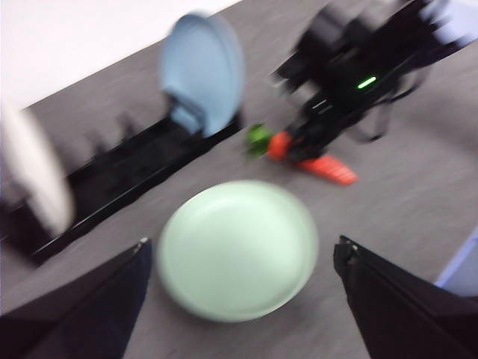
Measured left/right from the fingertips, the green plate at pixel (237, 248) sits 0.009 metres left.
The forward offset of the green plate at pixel (237, 248) from the gripper's fingertips along the tool axis is 0.289 metres.
Measured in the wrist cam image, the green plate at pixel (237, 248)'s vertical distance from the end effector's aim line is 0.180 metres down.
